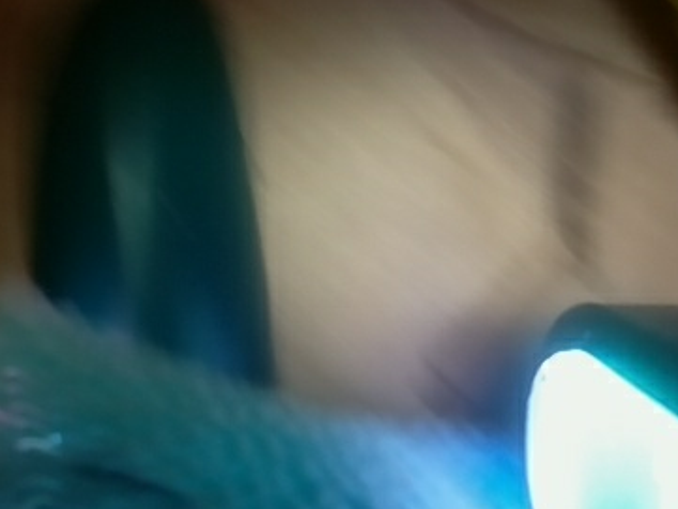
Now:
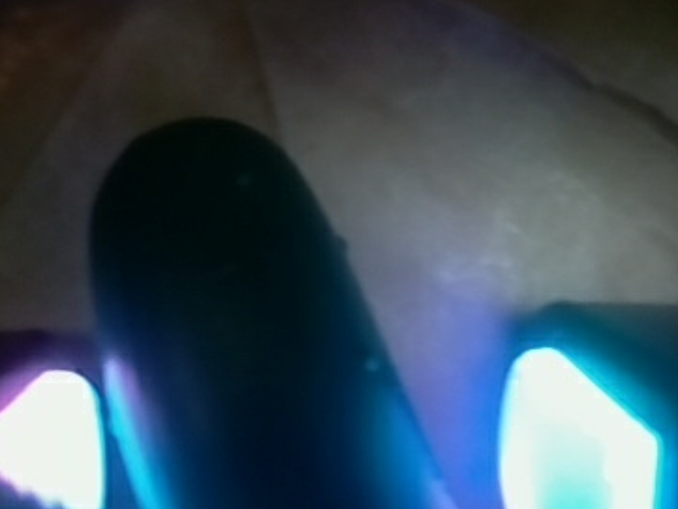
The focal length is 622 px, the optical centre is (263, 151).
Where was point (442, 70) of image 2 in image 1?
out of view
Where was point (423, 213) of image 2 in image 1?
[285, 77]
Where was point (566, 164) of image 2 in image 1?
[390, 38]
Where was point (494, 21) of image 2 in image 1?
out of view
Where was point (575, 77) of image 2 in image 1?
out of view
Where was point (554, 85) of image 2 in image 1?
out of view
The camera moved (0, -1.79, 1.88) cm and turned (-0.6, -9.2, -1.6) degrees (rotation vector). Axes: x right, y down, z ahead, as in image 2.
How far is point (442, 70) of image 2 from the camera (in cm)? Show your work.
In image 1: out of view, so can't triangulate
Depth by eye ≈ 7.0 cm
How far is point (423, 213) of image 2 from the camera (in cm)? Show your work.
In image 1: (285, 77)
Lens distortion: small
Without the rotation = (285, 77) rotated by (0.6, 9.2, 1.6) degrees = (389, 71)
Shift in y = 71 - 213 = -142 px
Pixels from centre = 71 - 151 = -80 px
Depth = (focal length × move down - pixels from centre × move ahead) / shift = (622 × (-1.79) - (-80) × 1.88) / (-142) = (-1113.38 - (-150.4)) / (-142) = -962.98 / (-142) = 6.8 cm
